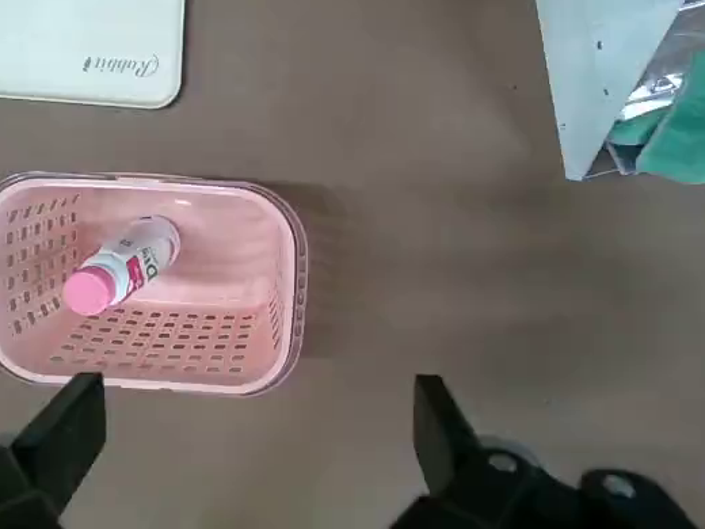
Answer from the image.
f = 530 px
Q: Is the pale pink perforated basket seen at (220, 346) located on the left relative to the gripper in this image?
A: yes
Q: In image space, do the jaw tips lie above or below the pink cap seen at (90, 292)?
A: The jaw tips appear below the pink cap seen at (90, 292) in the photo.
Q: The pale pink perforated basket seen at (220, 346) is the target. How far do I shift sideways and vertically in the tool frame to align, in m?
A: The gripper should go 0.074m to the left and 0.144m down.
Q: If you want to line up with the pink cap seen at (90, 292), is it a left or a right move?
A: My answer: left.
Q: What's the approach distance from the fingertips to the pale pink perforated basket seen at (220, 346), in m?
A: The pale pink perforated basket seen at (220, 346): 0.387m.
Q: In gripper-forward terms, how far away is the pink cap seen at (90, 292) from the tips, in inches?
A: About 10.6in along the axis.
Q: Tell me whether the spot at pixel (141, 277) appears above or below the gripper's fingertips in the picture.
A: The spot at pixel (141, 277) appears above the gripper's fingertips in the picture.
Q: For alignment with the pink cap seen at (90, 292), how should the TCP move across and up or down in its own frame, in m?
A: To center the pink cap seen at (90, 292) on the tool axis, the gripper moves 0.162m to the left and 0.051m down.
